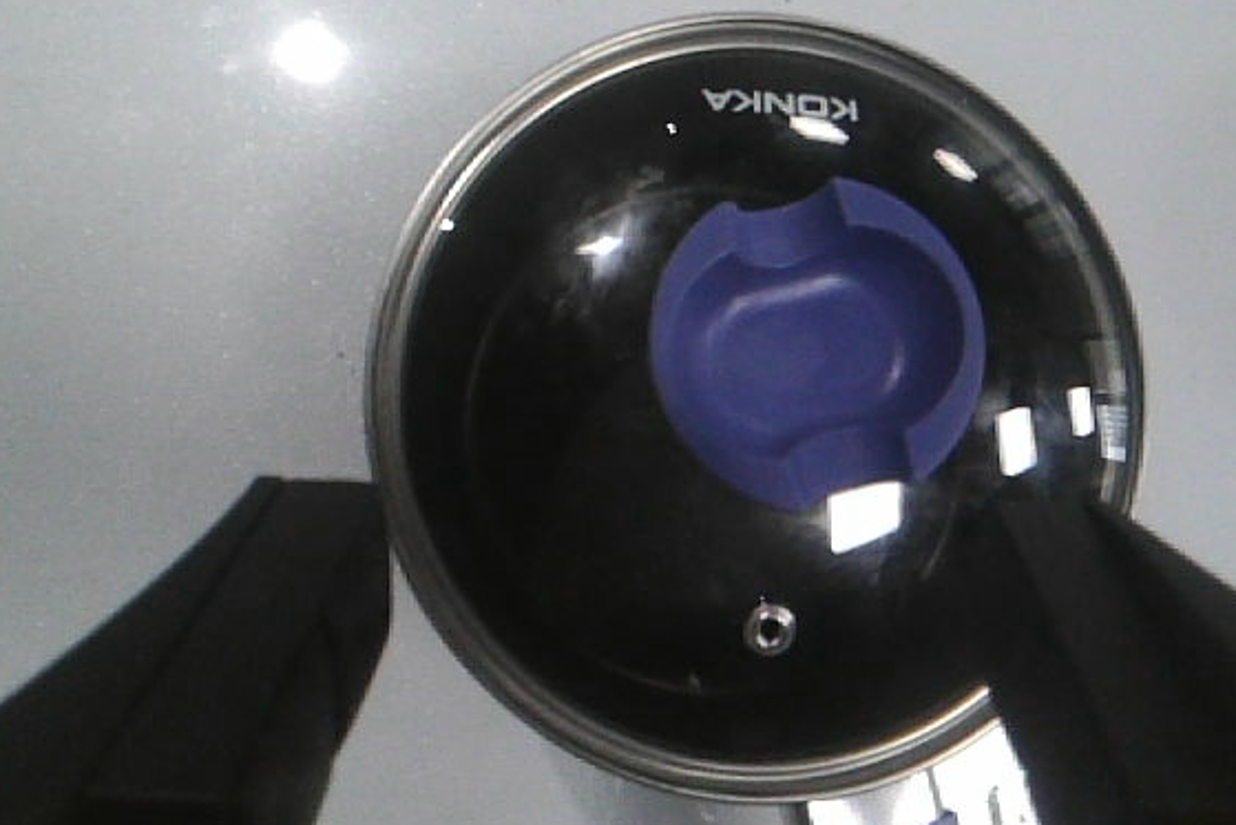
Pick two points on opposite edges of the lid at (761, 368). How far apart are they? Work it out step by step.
Actual span ≈ 17.3 cm
Endpoints: (537, 724), (947, 76)
Span in the image = √((947 - 537)² + (724 - 76)²) = 767 px
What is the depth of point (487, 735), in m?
0.30
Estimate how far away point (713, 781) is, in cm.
22.5
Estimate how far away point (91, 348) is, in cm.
31.3
